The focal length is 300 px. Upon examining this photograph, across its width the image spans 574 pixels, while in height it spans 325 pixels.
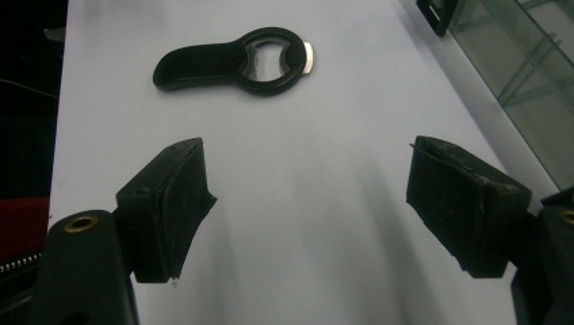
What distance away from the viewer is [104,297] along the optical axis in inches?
1.96

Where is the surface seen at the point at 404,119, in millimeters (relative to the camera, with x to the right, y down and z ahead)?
(58, -21, 144)

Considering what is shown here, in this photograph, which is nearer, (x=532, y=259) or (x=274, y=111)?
(x=532, y=259)

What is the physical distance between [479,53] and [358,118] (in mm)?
64

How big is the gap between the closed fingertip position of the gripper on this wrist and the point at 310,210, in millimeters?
30

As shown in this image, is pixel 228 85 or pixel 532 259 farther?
pixel 228 85

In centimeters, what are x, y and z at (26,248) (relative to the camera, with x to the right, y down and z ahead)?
(-16.5, 5.5, 18.6)

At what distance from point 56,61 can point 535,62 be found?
49.3 cm

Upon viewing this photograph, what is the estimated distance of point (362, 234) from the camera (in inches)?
5.08

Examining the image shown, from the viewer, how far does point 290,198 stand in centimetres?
14.2

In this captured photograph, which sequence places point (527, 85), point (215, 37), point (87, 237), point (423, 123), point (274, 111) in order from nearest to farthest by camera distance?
point (87, 237)
point (527, 85)
point (423, 123)
point (274, 111)
point (215, 37)

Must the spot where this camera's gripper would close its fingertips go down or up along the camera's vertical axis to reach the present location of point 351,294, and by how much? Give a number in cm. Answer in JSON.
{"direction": "down", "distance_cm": 4.8}

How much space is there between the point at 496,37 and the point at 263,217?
0.424 feet

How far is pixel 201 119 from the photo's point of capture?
171mm

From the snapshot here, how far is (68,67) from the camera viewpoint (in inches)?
8.50

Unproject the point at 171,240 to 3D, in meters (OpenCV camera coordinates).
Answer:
(-0.028, 0.019, 0.072)

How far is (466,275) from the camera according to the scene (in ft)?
0.379

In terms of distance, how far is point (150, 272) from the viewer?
0.071 meters

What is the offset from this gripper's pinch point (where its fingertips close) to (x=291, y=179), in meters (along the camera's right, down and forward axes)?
(-0.006, 0.002, 0.033)

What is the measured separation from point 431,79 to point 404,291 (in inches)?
4.05

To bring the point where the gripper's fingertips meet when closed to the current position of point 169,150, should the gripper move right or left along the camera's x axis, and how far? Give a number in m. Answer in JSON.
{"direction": "left", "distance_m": 0.044}

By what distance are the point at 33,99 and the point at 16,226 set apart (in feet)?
0.744

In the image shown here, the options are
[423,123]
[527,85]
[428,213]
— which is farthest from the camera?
[423,123]

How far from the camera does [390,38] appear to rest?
16.3 cm

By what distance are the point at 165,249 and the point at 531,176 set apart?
14.4 cm

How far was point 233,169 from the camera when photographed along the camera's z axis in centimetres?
15.4

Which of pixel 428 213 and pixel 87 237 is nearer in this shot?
pixel 87 237
